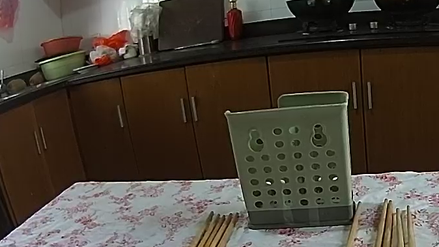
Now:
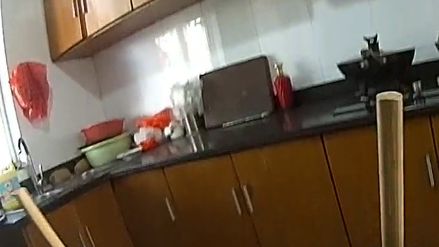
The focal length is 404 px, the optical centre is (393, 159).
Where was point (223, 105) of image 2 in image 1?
[177, 31]
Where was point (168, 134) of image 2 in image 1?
[122, 54]
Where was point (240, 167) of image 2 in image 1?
[191, 80]
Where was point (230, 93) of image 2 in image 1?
[185, 20]
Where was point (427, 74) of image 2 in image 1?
[363, 19]
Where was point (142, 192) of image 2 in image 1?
[96, 99]
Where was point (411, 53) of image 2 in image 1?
out of view
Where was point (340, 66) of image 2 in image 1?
[289, 2]
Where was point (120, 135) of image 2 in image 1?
[76, 51]
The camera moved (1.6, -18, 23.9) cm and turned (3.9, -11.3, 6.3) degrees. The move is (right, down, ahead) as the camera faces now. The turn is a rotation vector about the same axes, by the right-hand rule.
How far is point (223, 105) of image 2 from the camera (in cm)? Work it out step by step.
Match in image 1: (177, 31)
Lens distortion: too large to triangulate
Depth ~ 191.7 cm
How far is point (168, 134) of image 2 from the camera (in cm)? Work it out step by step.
Match in image 1: (122, 54)
Lens distortion: too large to triangulate
Depth ~ 197.0 cm
